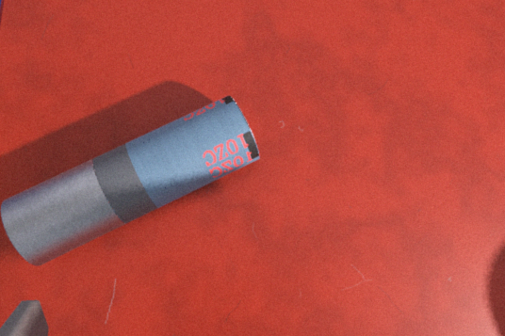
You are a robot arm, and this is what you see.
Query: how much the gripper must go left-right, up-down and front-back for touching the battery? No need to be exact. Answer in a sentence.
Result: Move 4 centimetres to the left, 0 centimetres up and 4 centimetres forward.
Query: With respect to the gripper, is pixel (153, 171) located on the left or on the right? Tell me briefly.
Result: My answer: left.
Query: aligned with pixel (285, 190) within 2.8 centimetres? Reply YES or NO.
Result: YES.
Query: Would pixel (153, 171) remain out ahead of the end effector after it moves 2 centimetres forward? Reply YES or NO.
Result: YES.
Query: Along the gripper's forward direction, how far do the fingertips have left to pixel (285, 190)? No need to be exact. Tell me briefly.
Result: Roughly 6 centimetres ahead of the tips.
